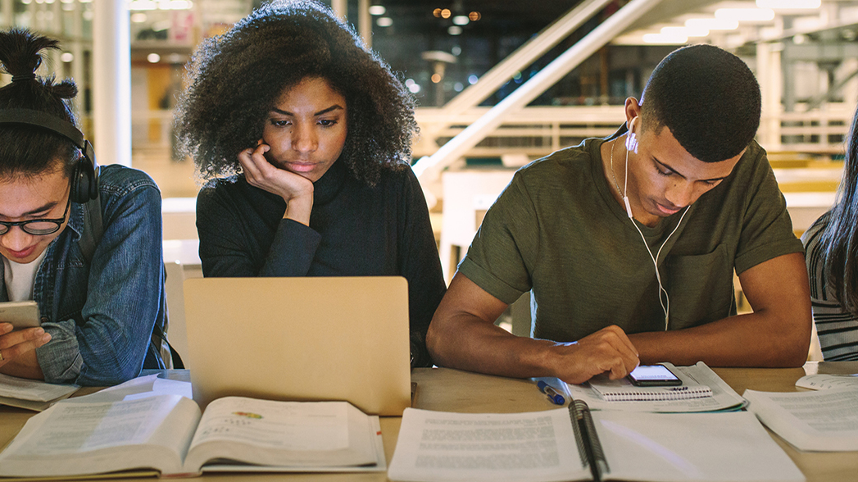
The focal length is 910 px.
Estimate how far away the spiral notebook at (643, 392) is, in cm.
132.3
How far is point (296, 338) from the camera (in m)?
1.260
